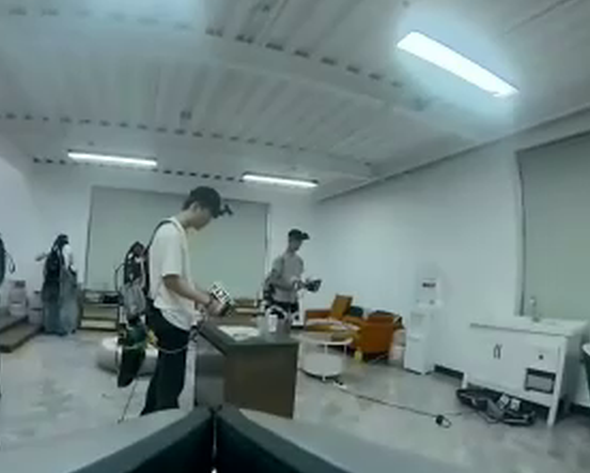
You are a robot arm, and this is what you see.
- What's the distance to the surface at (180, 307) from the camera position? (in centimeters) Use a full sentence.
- Relative to the camera, the surface at (180, 307) sits at a depth of 169 cm.
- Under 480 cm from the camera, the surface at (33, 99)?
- Yes
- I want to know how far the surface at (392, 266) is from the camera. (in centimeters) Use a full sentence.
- The image puts the surface at (392, 266) at a depth of 474 cm.
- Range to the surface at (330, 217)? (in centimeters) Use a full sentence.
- The surface at (330, 217) lies at roughly 611 cm from the camera.
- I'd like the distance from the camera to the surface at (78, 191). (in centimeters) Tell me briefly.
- The surface at (78, 191) sits 450 cm from the camera.
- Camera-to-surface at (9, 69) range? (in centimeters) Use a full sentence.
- The surface at (9, 69) appears at a camera distance of 199 cm.
